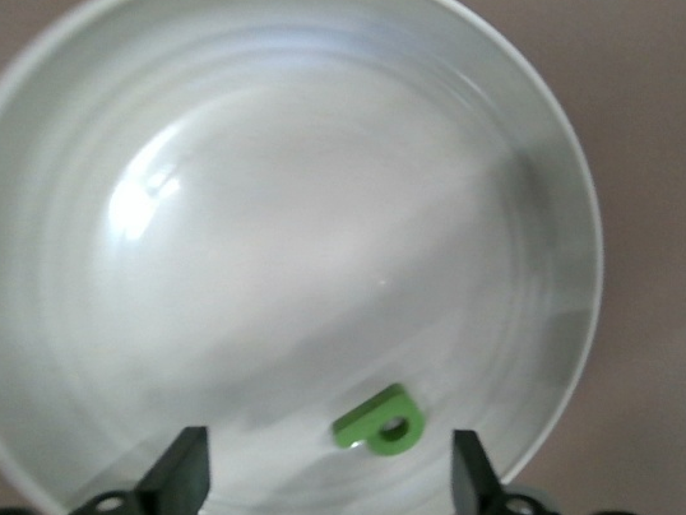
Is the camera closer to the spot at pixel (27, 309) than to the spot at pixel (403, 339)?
yes
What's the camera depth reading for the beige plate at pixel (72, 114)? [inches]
5.5
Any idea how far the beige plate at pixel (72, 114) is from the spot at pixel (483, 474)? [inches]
5.8
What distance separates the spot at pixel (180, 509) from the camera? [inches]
5.1
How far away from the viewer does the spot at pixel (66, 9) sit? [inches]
5.9
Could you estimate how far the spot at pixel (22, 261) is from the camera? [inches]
5.8
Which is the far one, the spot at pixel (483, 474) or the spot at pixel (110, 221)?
spot at pixel (110, 221)
